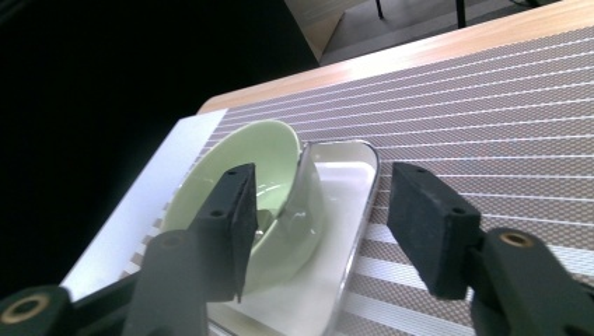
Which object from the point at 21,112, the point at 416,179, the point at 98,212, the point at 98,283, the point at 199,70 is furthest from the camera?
the point at 199,70

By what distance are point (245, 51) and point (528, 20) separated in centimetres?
136.8

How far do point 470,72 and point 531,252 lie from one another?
20.6 centimetres

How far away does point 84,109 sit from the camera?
1.10 meters

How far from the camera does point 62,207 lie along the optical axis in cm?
104.3

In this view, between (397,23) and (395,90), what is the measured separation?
1.57 metres

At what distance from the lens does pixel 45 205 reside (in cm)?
100.8

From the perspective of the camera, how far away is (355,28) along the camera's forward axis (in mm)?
1825

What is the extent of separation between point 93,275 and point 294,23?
47.67 inches

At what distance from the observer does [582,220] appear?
0.14 metres

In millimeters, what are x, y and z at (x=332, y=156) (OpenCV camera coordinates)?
(29, -9, 247)

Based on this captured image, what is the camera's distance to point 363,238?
0.20m

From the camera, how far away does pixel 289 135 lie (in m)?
0.20

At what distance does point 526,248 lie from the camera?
6.3 cm

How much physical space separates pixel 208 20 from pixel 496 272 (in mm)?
1530

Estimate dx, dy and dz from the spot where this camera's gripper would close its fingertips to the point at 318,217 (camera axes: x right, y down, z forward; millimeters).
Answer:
(5, 25, 75)

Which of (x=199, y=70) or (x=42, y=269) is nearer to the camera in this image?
(x=42, y=269)

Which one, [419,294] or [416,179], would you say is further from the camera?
[419,294]

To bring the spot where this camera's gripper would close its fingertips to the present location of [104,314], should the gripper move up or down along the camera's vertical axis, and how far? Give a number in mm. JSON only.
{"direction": "down", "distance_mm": 24}

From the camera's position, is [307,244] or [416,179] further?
[307,244]

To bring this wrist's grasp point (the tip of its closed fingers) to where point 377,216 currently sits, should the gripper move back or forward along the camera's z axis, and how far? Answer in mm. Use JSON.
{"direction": "forward", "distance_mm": 88}

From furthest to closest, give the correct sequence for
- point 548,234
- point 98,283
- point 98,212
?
point 98,212
point 98,283
point 548,234

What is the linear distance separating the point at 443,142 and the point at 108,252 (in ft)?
1.38

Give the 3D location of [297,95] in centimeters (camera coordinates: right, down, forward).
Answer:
(0.2, -8.3, 35.8)

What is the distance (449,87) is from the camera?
0.23m

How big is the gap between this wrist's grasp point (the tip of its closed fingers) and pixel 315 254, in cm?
10.8

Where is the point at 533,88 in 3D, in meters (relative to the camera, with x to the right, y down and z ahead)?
(0.149, -0.049, 0.190)
